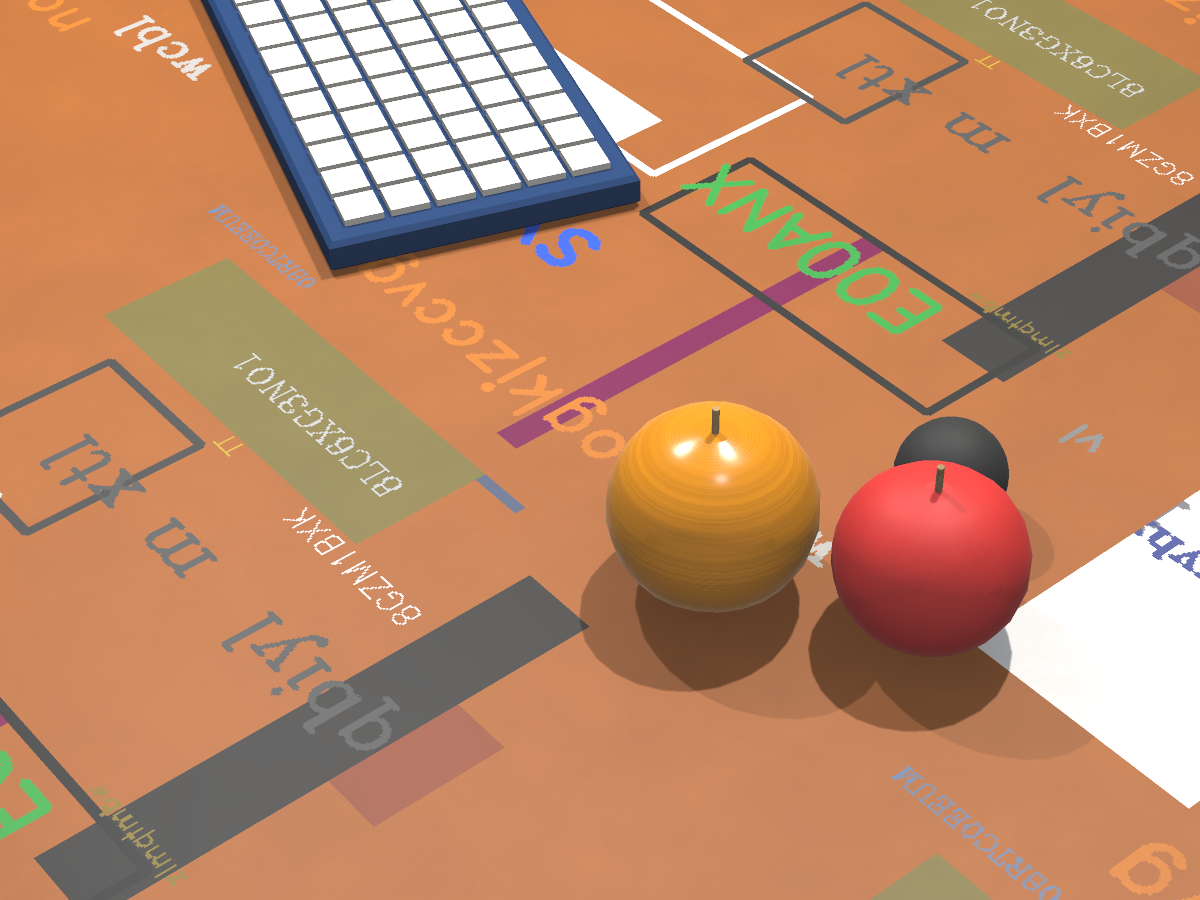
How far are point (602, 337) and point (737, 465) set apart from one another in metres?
0.164

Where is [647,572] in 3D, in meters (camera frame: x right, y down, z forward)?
(0.016, 0.040, 0.850)

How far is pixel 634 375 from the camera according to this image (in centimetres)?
97.2

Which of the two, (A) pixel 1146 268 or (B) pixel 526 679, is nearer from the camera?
(B) pixel 526 679

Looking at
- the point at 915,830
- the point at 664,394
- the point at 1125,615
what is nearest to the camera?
the point at 915,830

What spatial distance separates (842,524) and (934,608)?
44 mm

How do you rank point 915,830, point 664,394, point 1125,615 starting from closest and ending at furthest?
1. point 915,830
2. point 1125,615
3. point 664,394

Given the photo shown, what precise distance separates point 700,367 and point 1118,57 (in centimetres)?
28.3

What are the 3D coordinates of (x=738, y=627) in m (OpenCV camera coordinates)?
(0.047, 0.060, 0.872)

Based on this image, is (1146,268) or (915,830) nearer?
(915,830)

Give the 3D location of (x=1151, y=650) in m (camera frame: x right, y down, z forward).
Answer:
(0.183, 0.067, 0.863)

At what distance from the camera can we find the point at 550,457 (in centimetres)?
93.7

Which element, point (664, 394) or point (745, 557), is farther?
point (664, 394)

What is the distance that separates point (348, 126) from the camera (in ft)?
3.497

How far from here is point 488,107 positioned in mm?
1079

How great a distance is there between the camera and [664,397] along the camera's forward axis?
3.156 ft

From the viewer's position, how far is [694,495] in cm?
83.4

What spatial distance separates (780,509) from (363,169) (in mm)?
291

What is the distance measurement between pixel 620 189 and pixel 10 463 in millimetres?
269

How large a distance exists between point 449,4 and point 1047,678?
1.460 feet

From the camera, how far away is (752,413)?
86.0 centimetres

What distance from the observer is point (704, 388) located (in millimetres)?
966

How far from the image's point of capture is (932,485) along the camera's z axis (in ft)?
2.740
